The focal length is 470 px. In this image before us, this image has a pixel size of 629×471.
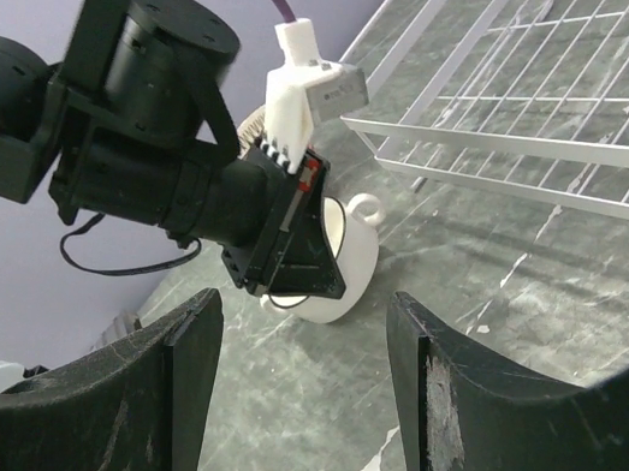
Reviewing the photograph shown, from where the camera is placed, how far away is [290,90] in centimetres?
27.7

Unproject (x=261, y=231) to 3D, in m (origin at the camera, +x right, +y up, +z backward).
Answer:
(-0.033, 0.003, -0.296)

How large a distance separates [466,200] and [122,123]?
0.939 feet

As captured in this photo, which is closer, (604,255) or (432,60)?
(604,255)

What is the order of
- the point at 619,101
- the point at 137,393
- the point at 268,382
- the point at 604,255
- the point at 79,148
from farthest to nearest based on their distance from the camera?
the point at 268,382
the point at 619,101
the point at 604,255
the point at 79,148
the point at 137,393

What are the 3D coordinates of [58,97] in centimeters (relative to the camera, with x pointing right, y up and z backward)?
(-12.2, 6.6, -22.6)

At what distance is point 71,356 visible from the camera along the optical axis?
29.49 inches

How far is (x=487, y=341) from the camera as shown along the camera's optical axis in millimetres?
318

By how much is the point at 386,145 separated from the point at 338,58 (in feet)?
1.446

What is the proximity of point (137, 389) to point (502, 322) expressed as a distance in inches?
11.36

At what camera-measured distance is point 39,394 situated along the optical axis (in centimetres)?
6.8

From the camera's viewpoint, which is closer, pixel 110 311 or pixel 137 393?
pixel 137 393

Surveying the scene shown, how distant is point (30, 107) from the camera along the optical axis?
9.59 inches

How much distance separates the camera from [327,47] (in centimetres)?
79.8

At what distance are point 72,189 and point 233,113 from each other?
530 mm

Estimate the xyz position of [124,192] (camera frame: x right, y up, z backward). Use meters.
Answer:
(-0.103, 0.023, -0.258)

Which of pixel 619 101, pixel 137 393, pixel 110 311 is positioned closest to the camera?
pixel 137 393

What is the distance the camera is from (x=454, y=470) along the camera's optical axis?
75mm

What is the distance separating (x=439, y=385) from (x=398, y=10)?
0.748m

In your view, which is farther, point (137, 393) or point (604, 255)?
point (604, 255)

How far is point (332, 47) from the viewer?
80.2cm

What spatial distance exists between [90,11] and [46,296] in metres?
0.607

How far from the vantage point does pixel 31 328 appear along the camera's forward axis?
27.91 inches
